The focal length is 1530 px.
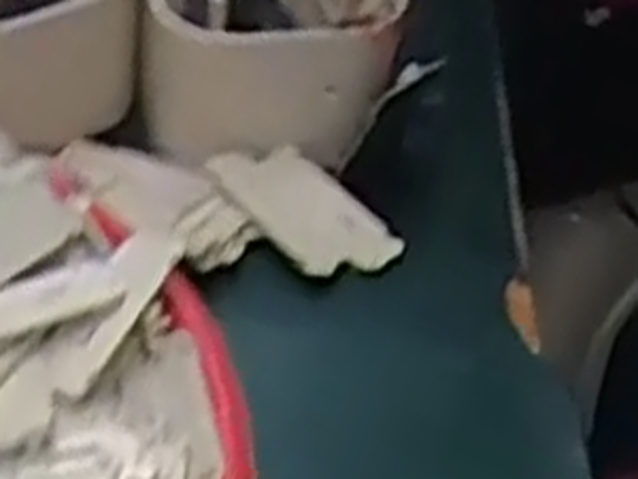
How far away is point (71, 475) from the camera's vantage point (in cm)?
38.7

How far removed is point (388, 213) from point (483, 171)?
0.159 ft

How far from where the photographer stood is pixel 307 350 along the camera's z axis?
477 millimetres

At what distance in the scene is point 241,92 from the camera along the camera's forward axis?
1.757 ft

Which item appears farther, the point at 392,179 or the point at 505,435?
the point at 392,179

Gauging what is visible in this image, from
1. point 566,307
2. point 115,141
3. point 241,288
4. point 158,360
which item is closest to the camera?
point 158,360

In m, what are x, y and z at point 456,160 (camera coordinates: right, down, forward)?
(0.049, -0.028, 0.551)

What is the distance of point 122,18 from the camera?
0.538m

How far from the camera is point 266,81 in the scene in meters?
0.533

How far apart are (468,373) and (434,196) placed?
84mm

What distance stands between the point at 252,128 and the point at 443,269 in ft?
0.275

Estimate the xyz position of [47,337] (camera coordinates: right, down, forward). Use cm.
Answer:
(-7.5, 2.7, 42.3)

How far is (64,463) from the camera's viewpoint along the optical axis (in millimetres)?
387

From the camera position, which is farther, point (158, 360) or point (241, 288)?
point (241, 288)

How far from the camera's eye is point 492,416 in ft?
1.545

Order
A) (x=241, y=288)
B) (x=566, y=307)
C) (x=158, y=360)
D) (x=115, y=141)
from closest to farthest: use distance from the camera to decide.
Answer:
1. (x=158, y=360)
2. (x=241, y=288)
3. (x=115, y=141)
4. (x=566, y=307)

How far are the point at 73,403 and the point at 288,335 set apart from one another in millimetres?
91

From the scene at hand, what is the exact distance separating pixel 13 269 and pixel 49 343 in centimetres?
2.3

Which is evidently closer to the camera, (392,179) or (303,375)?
(303,375)

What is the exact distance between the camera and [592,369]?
1.147m

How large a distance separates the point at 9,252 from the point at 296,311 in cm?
10.1

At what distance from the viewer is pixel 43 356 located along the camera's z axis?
421 millimetres

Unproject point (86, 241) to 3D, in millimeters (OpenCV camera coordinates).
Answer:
(-69, 1, 456)
